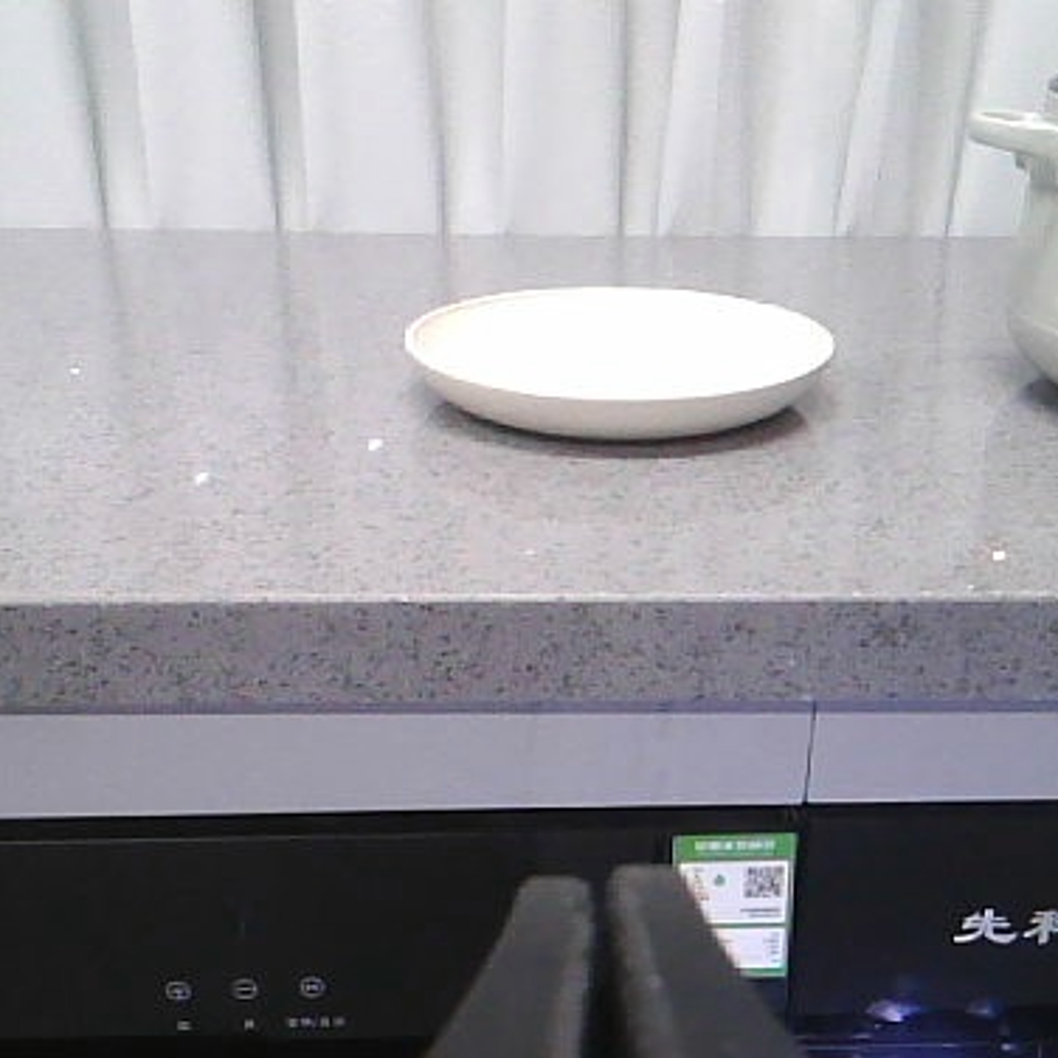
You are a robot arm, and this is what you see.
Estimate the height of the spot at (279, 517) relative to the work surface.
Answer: 0.0 inches
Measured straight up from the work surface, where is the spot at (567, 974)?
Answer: 4.8 inches
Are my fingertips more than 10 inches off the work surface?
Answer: no
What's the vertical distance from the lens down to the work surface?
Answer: 7.3 inches
